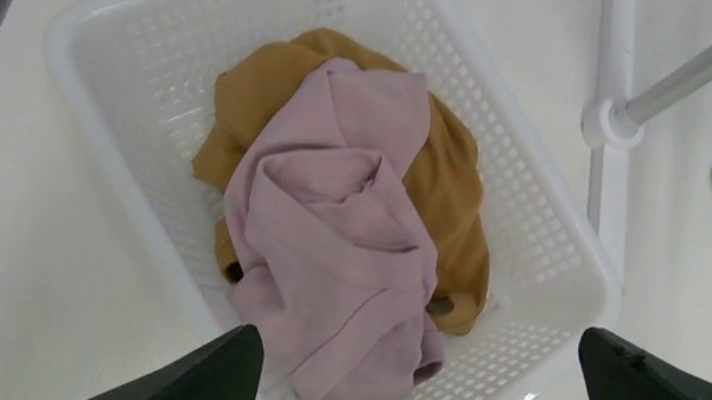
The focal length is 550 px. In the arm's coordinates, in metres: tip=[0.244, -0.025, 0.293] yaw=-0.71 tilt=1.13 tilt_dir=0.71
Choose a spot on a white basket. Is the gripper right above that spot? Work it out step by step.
White basket: pixel (138, 53)
Spot straight below the gripper: (328, 368)
Gap right in the image ≈ -0.134 m
Gap up in the image ≈ 0.201 m
Image right, in the arm's axes = (cos(yaw), sin(yaw)) = (cos(-0.71), sin(-0.71)) = (0.758, -0.652)
Image up, in the arm's axes = (-sin(yaw), cos(yaw)) = (0.652, 0.758)
Move = gap right × image right + gap up × image up = -0.134 × (0.758, -0.652) + 0.201 × (0.652, 0.758) = (0.029, 0.240) m
Goal = tip + move = (0.244, -0.025) + (0.029, 0.240) = (0.273, 0.215) m
Distance to move = √(0.029² + 0.240²) = 0.242 m
Lined up (within 0.02 m)? 0.242 ≥ 0.02, so no
